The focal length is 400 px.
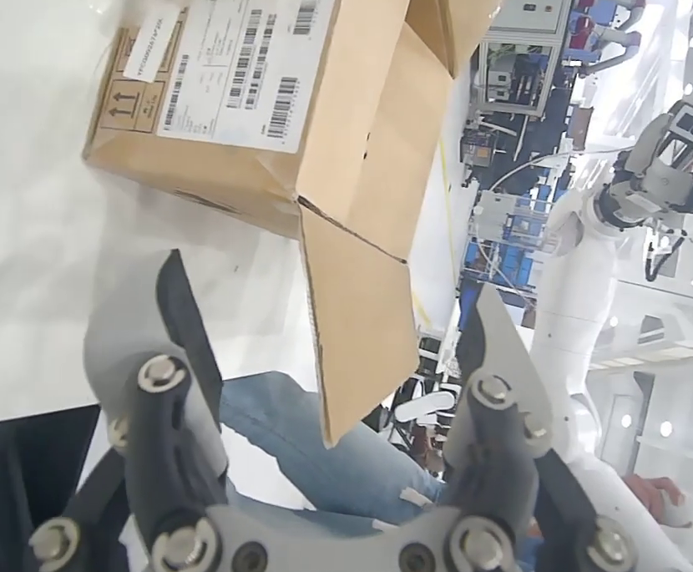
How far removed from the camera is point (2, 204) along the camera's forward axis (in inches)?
8.53

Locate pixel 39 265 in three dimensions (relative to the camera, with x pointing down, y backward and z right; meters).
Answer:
(-0.013, -0.244, -0.194)

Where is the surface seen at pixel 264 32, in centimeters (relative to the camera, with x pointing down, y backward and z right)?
(-13.6, -21.0, -4.4)

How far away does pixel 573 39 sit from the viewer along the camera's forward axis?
418.9cm

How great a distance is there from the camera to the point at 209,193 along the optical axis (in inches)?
9.68

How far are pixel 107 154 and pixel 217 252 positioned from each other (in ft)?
0.51

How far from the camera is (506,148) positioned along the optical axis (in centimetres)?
530.0

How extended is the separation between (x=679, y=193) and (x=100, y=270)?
1.808ft

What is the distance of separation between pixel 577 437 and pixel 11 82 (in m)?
0.72

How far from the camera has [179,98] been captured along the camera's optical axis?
228 mm

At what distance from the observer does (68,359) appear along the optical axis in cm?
27.7

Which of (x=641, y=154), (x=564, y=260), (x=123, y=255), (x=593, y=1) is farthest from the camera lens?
(x=593, y=1)

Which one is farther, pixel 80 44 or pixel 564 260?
pixel 564 260

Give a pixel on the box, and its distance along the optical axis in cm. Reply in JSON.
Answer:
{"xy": [270, 58], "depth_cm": 20.8}

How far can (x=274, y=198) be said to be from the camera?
0.20 m

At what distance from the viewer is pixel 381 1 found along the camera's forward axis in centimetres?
24.9

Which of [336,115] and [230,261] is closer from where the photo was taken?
[336,115]

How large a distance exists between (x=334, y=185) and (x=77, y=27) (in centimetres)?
18.2
